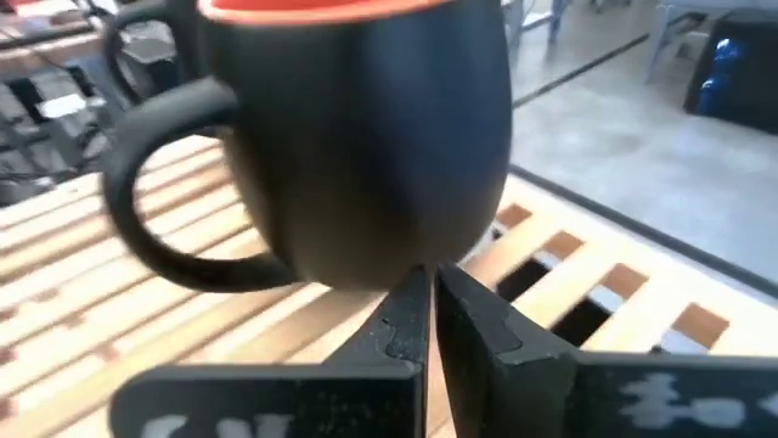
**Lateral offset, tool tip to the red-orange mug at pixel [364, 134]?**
Left by 0.017 meters.

